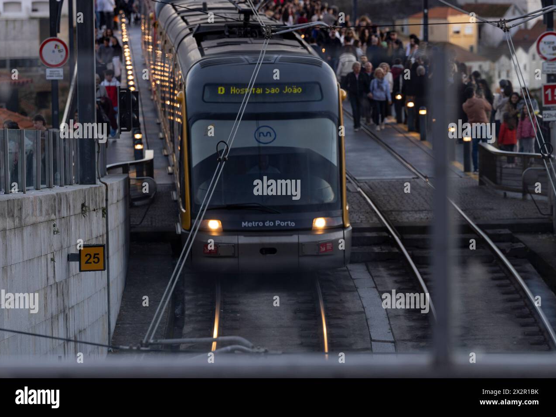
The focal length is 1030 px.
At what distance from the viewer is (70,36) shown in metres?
24.8

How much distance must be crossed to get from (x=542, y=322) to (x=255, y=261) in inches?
141

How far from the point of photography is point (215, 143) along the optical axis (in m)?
13.1

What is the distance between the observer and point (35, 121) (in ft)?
47.5

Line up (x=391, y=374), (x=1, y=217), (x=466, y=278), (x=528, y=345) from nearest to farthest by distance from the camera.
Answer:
(x=391, y=374) < (x=1, y=217) < (x=528, y=345) < (x=466, y=278)

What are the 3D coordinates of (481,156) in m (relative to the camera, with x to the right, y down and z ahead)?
(3.91, -1.00, 19.77)

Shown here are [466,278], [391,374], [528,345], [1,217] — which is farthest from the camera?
[466,278]

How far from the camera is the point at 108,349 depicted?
32.0 ft

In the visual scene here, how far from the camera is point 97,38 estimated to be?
30401 millimetres

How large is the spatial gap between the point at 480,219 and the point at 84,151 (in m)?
7.34

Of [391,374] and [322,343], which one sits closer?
[391,374]

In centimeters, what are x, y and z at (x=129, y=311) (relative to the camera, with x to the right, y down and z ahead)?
(-189, 132, 1313)

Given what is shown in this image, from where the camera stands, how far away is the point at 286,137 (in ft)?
42.7

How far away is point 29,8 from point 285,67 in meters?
51.8

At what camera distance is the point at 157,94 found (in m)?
24.6

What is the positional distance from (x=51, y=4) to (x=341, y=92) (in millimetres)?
9337

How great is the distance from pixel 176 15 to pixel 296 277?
639cm

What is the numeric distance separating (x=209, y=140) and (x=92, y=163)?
1647mm

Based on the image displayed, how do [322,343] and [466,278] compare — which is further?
[466,278]

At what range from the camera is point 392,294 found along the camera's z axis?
1367 cm

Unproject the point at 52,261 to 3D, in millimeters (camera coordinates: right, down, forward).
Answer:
(-2096, 493, 9568)

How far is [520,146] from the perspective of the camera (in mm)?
19661

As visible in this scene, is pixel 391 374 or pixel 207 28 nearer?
pixel 391 374
